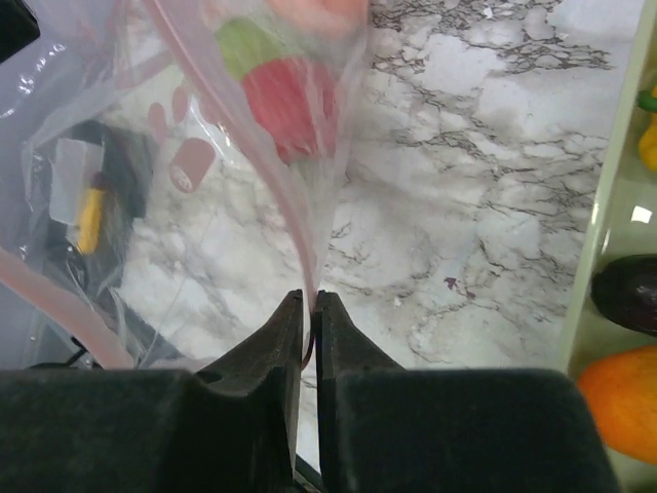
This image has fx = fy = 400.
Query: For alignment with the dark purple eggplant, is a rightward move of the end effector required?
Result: yes
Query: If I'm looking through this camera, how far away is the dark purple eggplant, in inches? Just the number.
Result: 8.3
